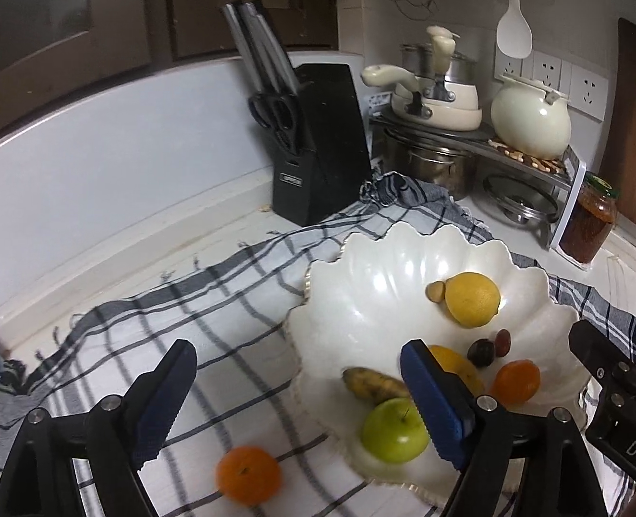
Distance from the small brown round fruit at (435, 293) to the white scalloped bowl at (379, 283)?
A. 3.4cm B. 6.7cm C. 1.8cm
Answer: B
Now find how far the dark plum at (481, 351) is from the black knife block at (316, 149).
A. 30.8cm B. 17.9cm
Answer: A
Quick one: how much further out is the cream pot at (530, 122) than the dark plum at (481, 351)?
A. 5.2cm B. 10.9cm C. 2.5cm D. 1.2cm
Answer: B
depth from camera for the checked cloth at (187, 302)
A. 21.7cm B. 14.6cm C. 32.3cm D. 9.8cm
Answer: C
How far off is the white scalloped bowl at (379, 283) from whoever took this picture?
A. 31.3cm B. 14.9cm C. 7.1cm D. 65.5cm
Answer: A
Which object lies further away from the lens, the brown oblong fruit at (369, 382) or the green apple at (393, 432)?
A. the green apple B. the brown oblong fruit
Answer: B
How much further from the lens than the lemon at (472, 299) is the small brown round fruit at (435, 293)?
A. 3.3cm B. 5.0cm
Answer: B
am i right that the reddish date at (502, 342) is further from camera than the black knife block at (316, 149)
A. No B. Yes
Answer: A
